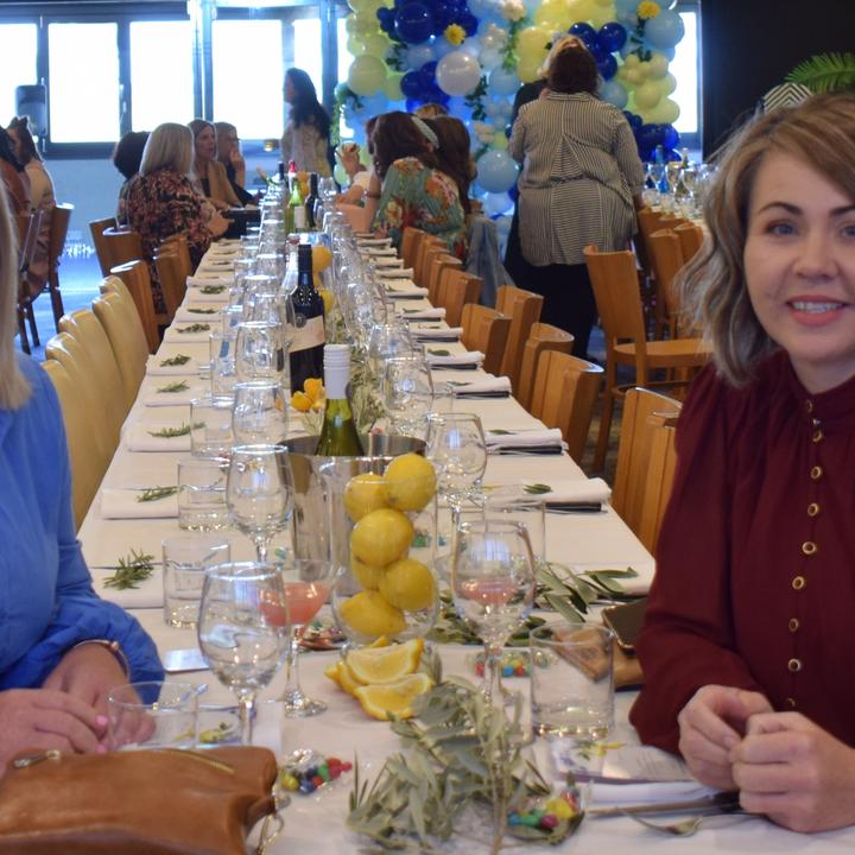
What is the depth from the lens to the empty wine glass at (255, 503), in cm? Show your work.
Opposite edges: (260, 444), (260, 562)
Actual size across the view ≈ 16.3 cm
Size in pixels = 562 − 444 = 118 px
Focal length ≈ 1560 px
Distance from the camera = focal length × actual size ÷ size in pixels = 1560 × 16.3 ÷ 118 = 215.5 cm
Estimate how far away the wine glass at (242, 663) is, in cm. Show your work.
Opposite edges: (236, 562), (250, 743)
Actual size across the view ≈ 18.9 cm
Size in pixels = √((250 − 236)² + (743 − 562)²) = 182 px
Distance from the camera = focal length × actual size ÷ size in pixels = 1560 × 18.9 ÷ 182 = 162.0 cm
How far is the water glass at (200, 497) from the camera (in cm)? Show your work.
Opposite edges: (203, 456), (203, 531)
Actual size across the view ≈ 12.7 cm
Size in pixels = 531 − 456 = 75 px
Distance from the camera = focal length × actual size ÷ size in pixels = 1560 × 12.7 ÷ 75 = 264.2 cm
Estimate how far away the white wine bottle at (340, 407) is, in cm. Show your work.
Opposite edges: (341, 343), (340, 457)
Actual size across the view ≈ 19.7 cm
Size in pixels = √((341 − 340)² + (457 − 343)²) = 114 px
Distance from the camera = focal length × actual size ÷ size in pixels = 1560 × 19.7 ÷ 114 = 269.6 cm
